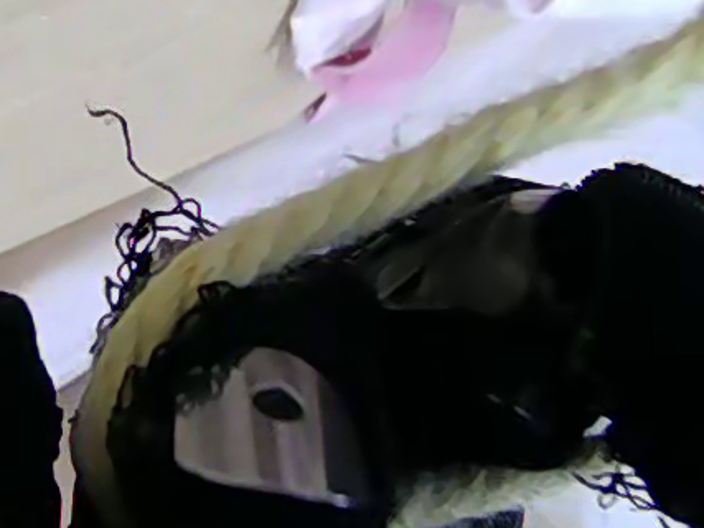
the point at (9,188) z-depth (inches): 13.9
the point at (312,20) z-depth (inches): 13.8
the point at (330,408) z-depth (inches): 2.9
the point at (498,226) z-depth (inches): 3.7
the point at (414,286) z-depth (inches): 3.6
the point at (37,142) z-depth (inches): 12.8
